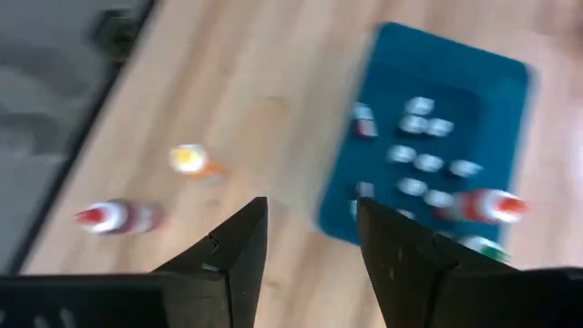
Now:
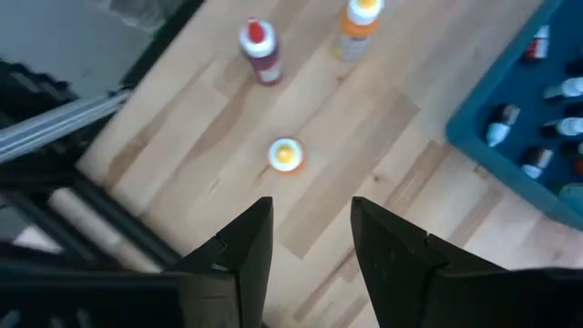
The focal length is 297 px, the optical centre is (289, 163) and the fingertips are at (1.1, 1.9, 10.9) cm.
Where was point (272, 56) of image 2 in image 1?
[130, 220]
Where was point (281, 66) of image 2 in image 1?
[152, 215]
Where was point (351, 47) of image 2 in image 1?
[211, 176]
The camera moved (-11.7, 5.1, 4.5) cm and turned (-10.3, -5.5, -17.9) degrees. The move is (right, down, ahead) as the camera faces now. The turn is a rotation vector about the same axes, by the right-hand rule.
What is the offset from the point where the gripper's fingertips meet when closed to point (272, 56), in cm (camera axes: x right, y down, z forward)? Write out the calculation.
In image 1: (130, 220)
Lens distortion: small
With the camera's turn undone = (130, 220) rotated by (10.3, 5.5, 17.9) degrees = (164, 121)
Shift in x = 164 - 272 = -108 px
Pixels from centre = 164 - 289 = -125 px
Depth = (focal length × move right - pixels from centre × move ahead) / shift = (297 × (-11.7) - (-125) × 4.5) / (-108) = (-3474.9 - (-562.5)) / (-108) = -2912.4 / (-108) = 27.0 cm
Right of the camera = (x - centre x) × depth / focal length = (272 - 289) × 27.0 / 297 = -1.5 cm
Down from the camera = (y - centre y) × depth / focal length = (56 - 163) × 27.0 / 297 = -9.7 cm
From the fingertips = (right, down, depth) - fingertips = (-1.5, -9.7, 27.0) - (1.1, 1.9, 10.9) = (-2.6, -11.6, 16.1) cm
Between the fingers? no
